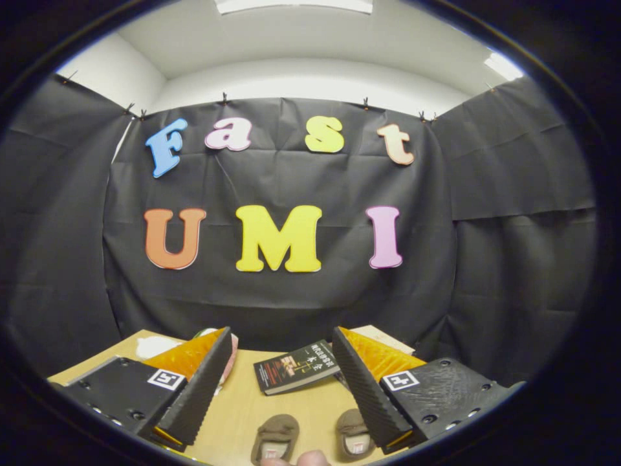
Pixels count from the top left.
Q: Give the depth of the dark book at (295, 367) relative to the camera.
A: I'd estimate 49 centimetres.
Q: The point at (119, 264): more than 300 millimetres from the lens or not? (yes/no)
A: yes
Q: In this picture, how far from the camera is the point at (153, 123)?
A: Looks like 81 centimetres.
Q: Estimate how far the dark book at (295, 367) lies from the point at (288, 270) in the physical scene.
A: I get 45 centimetres.
